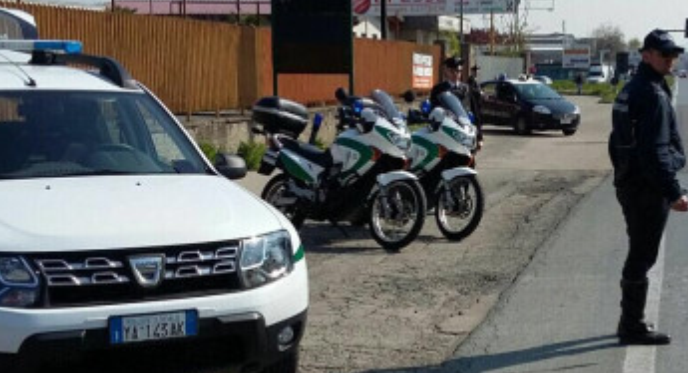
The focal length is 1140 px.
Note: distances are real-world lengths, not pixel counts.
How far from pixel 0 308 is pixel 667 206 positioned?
383 cm

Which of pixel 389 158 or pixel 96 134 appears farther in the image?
pixel 389 158

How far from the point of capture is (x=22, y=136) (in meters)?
6.34

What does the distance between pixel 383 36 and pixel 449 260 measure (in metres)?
24.5

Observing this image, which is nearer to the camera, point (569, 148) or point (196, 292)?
point (196, 292)

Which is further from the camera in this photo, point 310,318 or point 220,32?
point 220,32

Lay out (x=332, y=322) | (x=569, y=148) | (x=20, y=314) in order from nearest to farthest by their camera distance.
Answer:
(x=20, y=314), (x=332, y=322), (x=569, y=148)

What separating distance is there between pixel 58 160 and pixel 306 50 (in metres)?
14.1

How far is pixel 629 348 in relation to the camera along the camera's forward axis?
6.69 m

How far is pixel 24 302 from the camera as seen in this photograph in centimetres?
497

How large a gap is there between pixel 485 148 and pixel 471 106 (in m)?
6.45

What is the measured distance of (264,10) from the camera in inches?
3008

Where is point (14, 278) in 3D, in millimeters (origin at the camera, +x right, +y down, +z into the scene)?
(-1368, 381, 4982)

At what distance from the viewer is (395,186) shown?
1074 centimetres

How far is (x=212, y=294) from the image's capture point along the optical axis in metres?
5.23

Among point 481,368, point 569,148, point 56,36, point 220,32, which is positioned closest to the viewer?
point 481,368

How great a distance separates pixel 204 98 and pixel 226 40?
5.09 ft

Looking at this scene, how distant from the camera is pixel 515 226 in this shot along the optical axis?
41.4 feet

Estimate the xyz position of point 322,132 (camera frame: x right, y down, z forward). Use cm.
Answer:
(-41, -103, 2203)

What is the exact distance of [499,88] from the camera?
3087 centimetres

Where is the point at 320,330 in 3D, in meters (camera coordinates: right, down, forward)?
(-0.15, 0.94, 7.62)

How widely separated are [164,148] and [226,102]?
1494 centimetres

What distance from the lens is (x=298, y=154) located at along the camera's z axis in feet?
37.3
